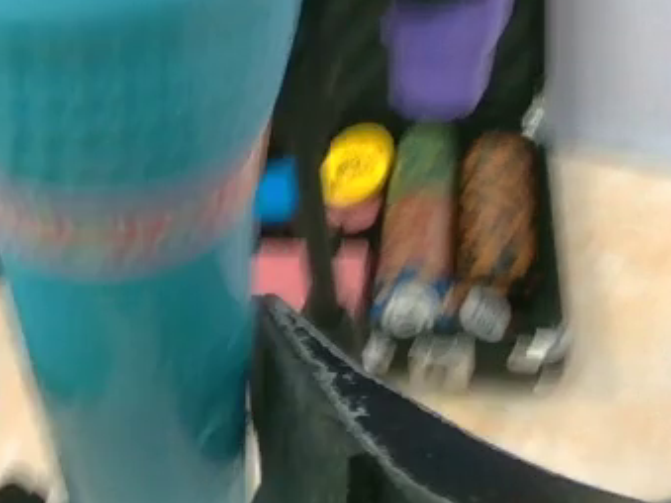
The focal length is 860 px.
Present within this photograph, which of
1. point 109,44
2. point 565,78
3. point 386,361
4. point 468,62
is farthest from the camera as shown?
point 565,78

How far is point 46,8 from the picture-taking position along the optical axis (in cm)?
6.5

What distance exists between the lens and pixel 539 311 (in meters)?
0.479

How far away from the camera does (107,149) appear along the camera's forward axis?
0.257 ft

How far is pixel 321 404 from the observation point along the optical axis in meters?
0.099

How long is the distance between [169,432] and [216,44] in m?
0.059

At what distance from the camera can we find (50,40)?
0.067 metres

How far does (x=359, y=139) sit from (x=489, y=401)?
21.6cm

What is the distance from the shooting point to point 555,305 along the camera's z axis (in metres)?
0.473

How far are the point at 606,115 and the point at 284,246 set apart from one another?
25.2 cm

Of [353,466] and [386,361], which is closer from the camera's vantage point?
[353,466]

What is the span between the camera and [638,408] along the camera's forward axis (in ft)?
1.526

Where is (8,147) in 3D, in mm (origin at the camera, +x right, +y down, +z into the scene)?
(-30, -10, 76)

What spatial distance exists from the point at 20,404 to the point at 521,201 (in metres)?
0.322

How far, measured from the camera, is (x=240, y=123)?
3.40 inches

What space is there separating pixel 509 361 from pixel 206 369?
1.174 feet

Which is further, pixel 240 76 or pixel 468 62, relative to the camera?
pixel 468 62

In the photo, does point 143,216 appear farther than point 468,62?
No

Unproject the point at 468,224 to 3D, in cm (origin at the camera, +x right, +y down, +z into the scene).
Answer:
(7.3, -1.6, 52.8)

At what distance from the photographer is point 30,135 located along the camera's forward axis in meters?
0.075

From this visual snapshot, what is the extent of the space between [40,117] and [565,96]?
2.007 feet

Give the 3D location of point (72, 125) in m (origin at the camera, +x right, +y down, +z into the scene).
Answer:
(-0.024, -0.011, 0.075)

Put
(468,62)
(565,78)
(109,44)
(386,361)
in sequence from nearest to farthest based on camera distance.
(109,44) → (468,62) → (386,361) → (565,78)
